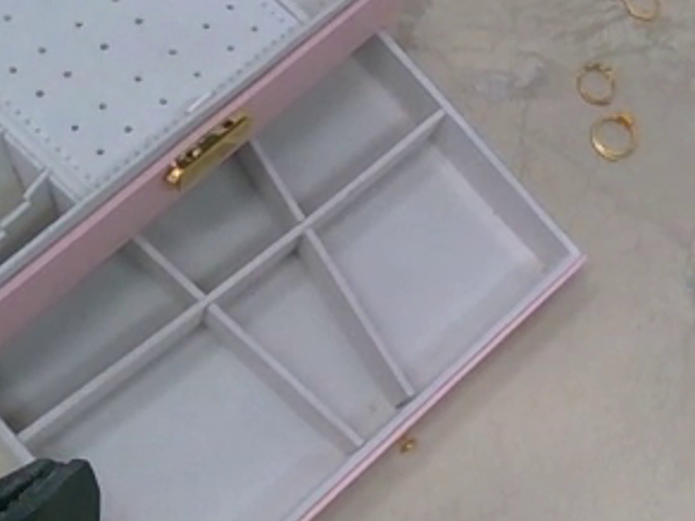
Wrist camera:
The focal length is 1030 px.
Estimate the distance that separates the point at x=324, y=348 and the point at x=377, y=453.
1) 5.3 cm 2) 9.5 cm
1)
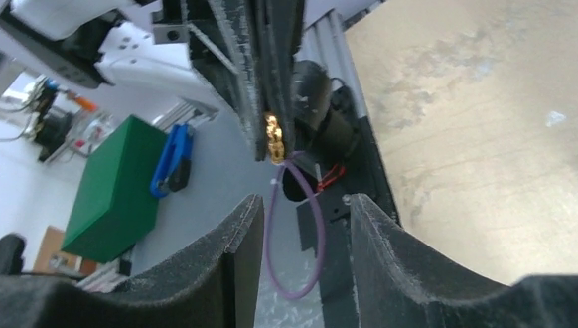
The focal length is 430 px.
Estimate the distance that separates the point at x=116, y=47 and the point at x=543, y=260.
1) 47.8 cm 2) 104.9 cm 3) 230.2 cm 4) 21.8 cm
1)
